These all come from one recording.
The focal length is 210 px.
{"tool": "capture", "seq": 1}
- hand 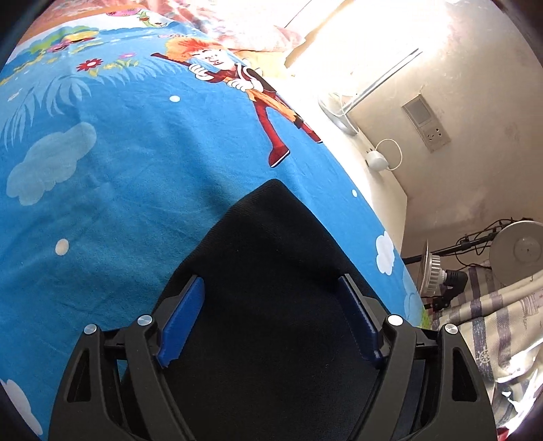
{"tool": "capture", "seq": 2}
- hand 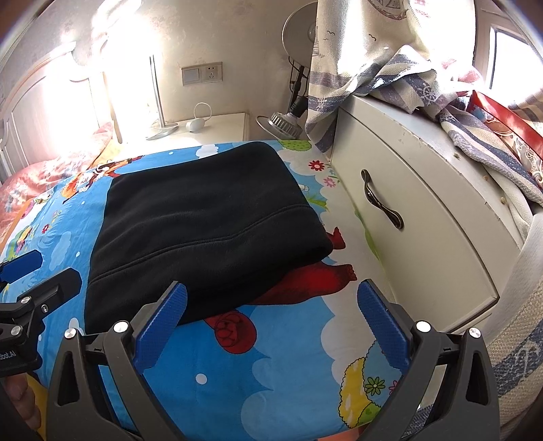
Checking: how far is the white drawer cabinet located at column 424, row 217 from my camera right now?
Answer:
18.9 cm
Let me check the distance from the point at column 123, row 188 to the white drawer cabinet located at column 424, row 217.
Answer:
44.6 cm
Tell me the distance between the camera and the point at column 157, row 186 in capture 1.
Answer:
14.2 cm
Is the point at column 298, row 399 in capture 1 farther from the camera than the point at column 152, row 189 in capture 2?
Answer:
no
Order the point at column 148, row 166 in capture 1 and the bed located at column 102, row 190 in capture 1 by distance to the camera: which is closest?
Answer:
the bed located at column 102, row 190 in capture 1
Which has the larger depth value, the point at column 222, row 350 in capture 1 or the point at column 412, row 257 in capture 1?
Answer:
the point at column 412, row 257 in capture 1
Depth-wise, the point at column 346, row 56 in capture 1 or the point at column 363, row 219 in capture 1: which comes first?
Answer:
the point at column 363, row 219 in capture 1
